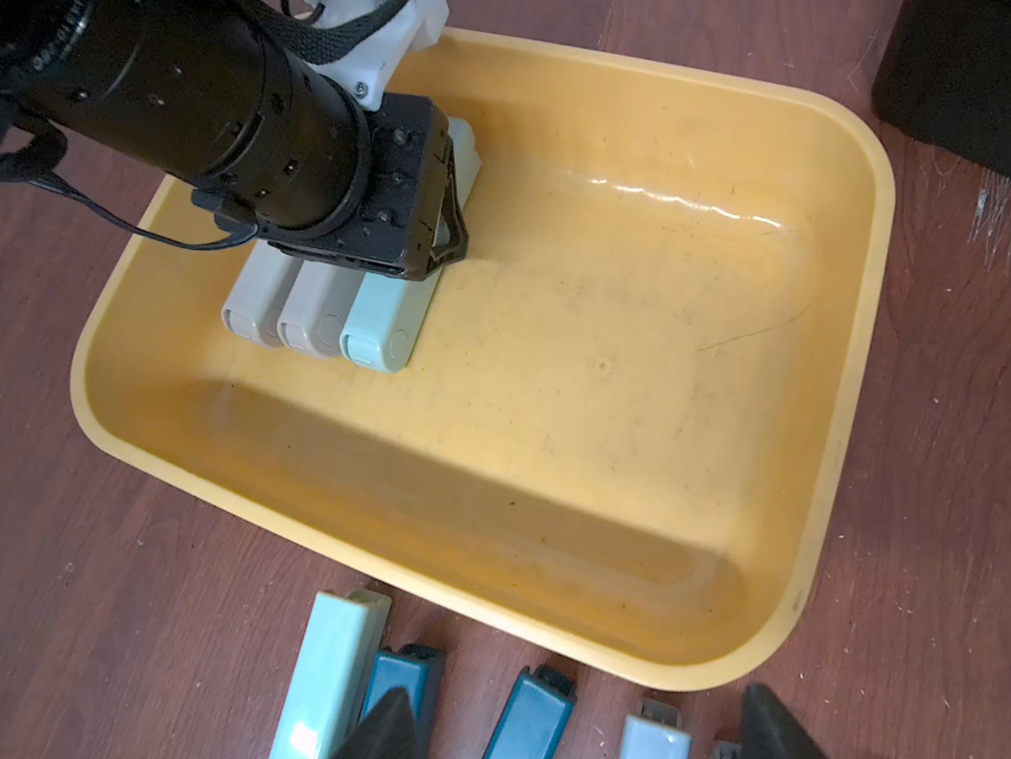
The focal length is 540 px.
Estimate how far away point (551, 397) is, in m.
0.296
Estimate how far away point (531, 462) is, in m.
0.288
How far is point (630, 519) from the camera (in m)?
0.274
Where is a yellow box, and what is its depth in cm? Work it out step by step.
Location: (869, 276)
Endpoints: (399, 587), (604, 52)
Span in the image = sqrt((604 - 399)^2 + (587 - 52)^2) = 573 px
True span ≈ 24.9 cm
Distance = focal length * true span / span in the image = 540 * 24.9 / 573 = 23.5 cm
